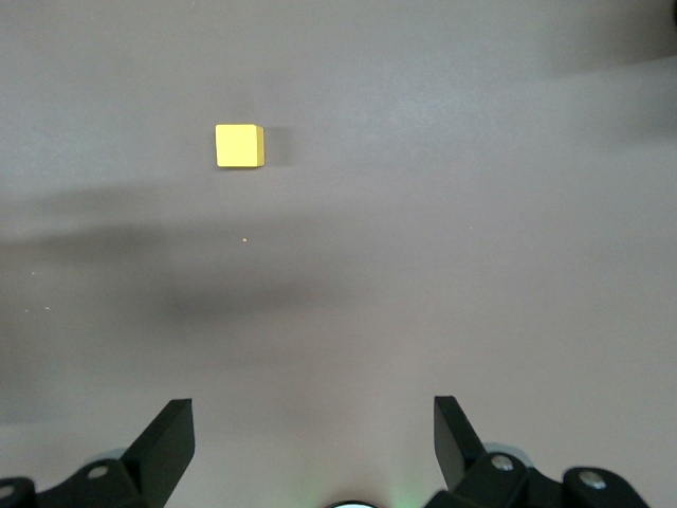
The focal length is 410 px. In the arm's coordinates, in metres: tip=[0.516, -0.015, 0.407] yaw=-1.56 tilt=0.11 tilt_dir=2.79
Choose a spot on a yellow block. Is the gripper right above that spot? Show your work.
Yellow block: pixel (240, 144)
Spot straight below the gripper: (342, 232)
Gap right in the picture ≈ -0.119 m
Gap up in the picture ≈ 0.118 m
Picture right, in the arm's axes = (cos(yaw), sin(yaw)) = (cos(-1.56), sin(-1.56)) = (0.011, -1.000)
Picture up, in the arm's axes = (-sin(yaw), cos(yaw)) = (1.000, 0.011)
Move = gap right · picture right + gap up · picture up = -0.119 · (0.011, -1.000) + 0.118 · (1.000, 0.011) = (0.117, 0.120) m
Target = tip + move = (0.516, -0.015) + (0.117, 0.120) = (0.633, 0.105) m
Length of the move = √(0.117² + 0.120²) = 0.168 m
Lined up (within 0.02 m)? 0.168 ≥ 0.02, so no
